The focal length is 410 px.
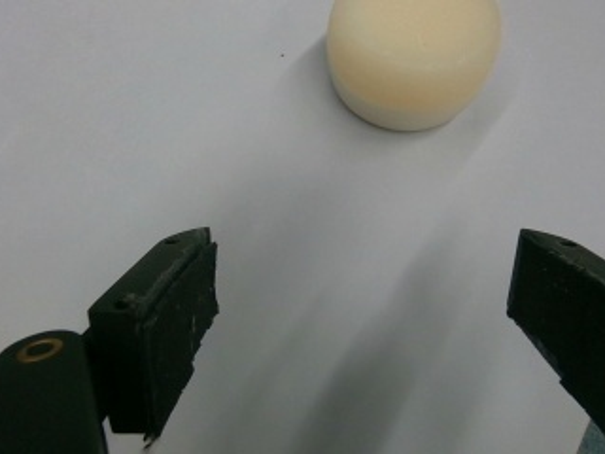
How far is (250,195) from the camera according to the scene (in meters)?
0.165

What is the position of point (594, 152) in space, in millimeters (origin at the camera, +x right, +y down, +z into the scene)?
(123, -32, 165)

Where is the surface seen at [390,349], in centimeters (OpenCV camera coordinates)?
(3.0, 4.2, 13.9)

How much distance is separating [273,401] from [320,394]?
1.6 cm

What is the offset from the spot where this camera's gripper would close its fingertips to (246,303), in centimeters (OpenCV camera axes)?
(-3.6, 2.0, 3.5)

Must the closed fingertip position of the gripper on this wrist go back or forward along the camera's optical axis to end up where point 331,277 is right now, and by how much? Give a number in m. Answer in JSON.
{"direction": "forward", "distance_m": 0.037}

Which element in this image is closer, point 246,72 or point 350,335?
point 350,335

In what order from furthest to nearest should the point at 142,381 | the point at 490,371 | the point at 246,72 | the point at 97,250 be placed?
the point at 246,72 → the point at 97,250 → the point at 490,371 → the point at 142,381

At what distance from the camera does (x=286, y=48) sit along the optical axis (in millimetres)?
194

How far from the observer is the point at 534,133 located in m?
0.170

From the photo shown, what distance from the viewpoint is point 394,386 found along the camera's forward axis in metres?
0.134

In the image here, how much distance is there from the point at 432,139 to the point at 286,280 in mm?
86

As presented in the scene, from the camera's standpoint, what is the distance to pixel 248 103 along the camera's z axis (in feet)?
0.599

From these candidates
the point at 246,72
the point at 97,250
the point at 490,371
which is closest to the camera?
the point at 490,371

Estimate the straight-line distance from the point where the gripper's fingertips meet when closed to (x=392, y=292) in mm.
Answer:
41

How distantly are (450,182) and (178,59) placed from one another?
13.5 cm

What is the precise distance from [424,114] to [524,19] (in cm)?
9.9

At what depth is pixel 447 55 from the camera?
139mm

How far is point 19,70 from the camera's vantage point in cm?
19.5

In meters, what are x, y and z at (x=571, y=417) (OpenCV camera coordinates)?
(0.087, 0.062, 0.126)

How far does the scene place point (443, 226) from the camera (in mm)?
155

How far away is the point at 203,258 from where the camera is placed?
8.7cm

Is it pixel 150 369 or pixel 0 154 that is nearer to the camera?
pixel 150 369

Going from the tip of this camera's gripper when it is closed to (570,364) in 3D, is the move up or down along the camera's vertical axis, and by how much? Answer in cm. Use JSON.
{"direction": "down", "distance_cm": 1.9}

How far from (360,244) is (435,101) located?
5.9 centimetres

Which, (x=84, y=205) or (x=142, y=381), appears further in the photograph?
(x=84, y=205)

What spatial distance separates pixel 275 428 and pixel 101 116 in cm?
14.6
